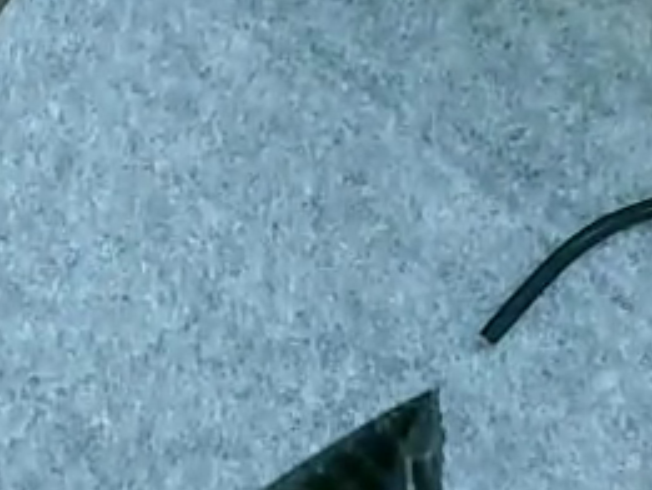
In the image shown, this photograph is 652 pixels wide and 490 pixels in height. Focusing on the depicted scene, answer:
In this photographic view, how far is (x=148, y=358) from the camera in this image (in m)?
0.263

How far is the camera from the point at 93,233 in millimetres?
277

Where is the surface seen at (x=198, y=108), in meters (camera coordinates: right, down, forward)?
(-0.029, -0.032, 0.274)

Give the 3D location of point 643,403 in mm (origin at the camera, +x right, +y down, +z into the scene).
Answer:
(63, 32, 217)

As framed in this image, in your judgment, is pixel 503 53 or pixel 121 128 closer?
pixel 503 53

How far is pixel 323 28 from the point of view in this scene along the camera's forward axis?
26.7cm

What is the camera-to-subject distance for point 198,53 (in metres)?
0.278

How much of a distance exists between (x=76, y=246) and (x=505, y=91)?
0.354 feet

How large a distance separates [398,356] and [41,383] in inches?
3.41

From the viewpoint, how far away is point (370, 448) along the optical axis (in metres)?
0.120

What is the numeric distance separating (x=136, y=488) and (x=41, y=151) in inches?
3.42

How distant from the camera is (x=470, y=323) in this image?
23.5cm

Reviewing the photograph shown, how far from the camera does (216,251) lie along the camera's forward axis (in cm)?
26.3

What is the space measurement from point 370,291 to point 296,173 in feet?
0.111

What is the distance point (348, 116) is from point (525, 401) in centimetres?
7.7

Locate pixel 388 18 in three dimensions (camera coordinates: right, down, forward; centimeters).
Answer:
(1.4, -5.2, 26.1)

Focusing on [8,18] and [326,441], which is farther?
[8,18]

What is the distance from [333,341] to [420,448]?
0.126m

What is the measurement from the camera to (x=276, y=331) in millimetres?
253

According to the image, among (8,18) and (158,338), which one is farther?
(8,18)

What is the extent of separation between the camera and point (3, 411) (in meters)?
0.275
